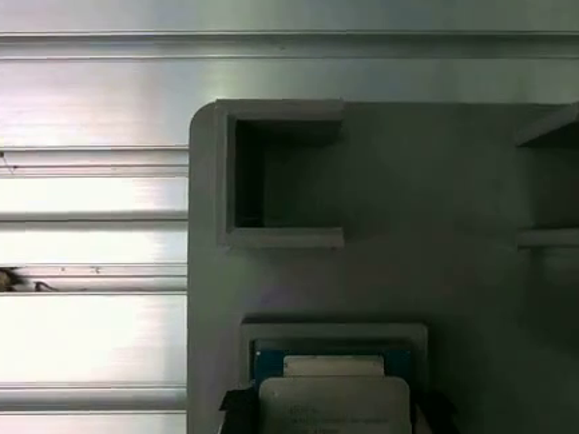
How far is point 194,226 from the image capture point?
0.175 meters

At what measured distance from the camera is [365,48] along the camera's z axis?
0.597 feet

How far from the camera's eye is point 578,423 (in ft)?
0.561

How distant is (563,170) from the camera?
17.2cm

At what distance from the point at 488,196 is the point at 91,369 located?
145 millimetres

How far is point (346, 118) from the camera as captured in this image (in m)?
0.175

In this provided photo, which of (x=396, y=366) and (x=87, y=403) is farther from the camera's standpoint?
(x=87, y=403)

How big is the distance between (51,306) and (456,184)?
142mm

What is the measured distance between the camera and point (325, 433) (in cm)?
14.4

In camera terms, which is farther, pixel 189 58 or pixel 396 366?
pixel 189 58

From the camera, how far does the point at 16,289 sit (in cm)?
18.5

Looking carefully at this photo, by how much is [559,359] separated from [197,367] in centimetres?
11.9

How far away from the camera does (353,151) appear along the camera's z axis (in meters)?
0.174

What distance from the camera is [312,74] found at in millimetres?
181

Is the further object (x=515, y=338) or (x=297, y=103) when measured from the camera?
(x=515, y=338)

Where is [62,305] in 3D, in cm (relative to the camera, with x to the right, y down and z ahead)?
(-7.7, 3.0, 18.1)

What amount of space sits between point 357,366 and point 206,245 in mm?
62

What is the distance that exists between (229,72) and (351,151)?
50 mm

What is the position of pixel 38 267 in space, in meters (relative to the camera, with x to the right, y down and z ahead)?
(-0.086, 0.017, 0.183)

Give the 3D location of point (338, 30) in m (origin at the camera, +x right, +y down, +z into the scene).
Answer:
(0.017, -0.065, 0.181)

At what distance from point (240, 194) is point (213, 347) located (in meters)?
0.057
